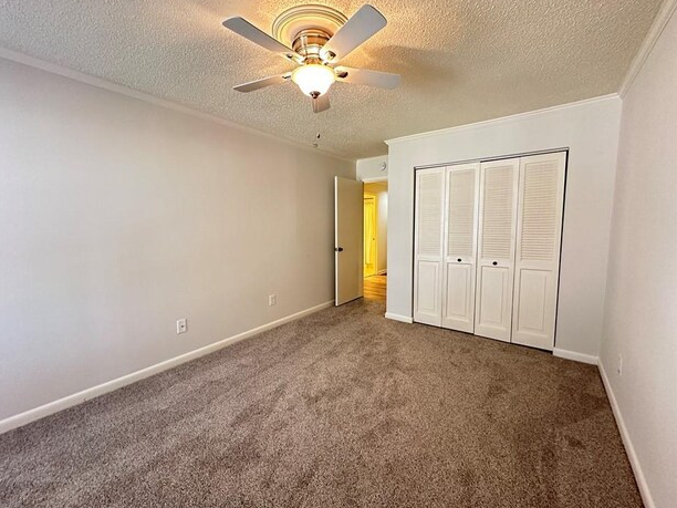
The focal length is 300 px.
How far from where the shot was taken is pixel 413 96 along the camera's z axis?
242cm

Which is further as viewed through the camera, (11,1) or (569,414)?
(569,414)

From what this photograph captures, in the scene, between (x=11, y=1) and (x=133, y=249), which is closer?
(x=11, y=1)

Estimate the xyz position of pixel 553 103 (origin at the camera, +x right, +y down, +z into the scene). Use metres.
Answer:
(1.88, -1.31, 2.63)

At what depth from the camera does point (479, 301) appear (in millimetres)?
3316

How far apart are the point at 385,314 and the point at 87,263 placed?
10.5 feet

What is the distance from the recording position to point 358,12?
1.15 metres

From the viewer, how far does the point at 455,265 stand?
3.44 m

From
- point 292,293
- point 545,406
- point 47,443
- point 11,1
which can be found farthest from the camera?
point 292,293

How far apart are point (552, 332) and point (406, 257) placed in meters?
1.64

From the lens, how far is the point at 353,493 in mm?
1430

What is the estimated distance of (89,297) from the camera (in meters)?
2.14

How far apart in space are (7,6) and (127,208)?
1.23m

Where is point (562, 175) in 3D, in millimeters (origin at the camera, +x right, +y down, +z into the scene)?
(2044, -717, 2757)

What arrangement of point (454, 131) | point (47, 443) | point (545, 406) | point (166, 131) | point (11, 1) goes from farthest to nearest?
point (454, 131), point (166, 131), point (545, 406), point (47, 443), point (11, 1)

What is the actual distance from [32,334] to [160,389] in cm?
90

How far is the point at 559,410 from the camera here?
2042 mm

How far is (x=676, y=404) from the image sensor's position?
1157 millimetres

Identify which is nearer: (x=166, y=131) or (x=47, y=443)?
(x=47, y=443)

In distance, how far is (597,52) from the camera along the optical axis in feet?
6.00

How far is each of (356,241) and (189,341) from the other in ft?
9.30

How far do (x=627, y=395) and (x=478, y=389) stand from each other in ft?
2.77

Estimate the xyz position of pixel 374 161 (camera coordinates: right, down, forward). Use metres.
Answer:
(0.57, -1.47, 4.73)
